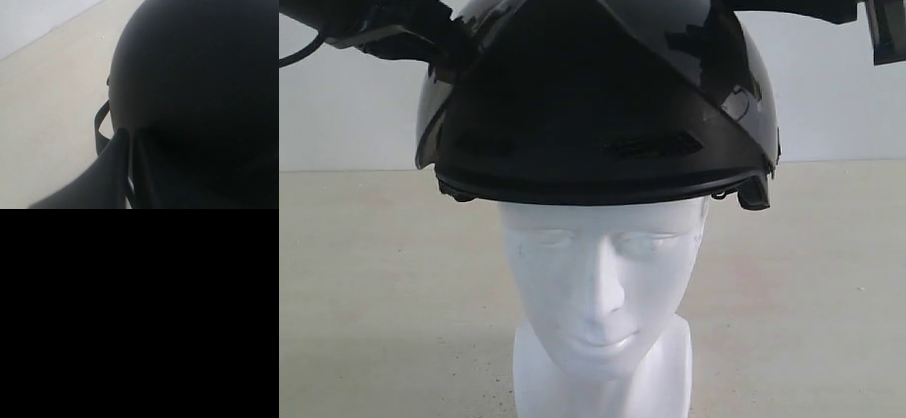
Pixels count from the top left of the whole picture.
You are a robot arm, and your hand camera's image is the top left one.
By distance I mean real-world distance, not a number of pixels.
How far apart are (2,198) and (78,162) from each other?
0.128 m

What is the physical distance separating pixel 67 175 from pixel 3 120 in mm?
162

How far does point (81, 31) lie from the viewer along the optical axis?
0.575 metres

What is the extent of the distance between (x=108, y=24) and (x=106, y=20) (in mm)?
11

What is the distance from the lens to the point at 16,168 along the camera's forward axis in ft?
1.419

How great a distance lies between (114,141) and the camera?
0.099 metres

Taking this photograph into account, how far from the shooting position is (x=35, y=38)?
55.2 cm

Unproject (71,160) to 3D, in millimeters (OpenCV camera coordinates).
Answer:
(-119, 97, 445)

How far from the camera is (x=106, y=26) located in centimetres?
58.5

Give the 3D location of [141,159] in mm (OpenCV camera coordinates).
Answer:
(0, 19, 88)

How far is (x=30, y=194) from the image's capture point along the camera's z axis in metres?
0.417

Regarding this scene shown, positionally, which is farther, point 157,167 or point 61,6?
point 61,6

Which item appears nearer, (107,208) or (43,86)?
(107,208)

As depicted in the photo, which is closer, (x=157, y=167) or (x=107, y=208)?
(x=107, y=208)

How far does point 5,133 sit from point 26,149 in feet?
0.169

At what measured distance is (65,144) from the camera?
1.495ft

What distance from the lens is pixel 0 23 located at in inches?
18.02
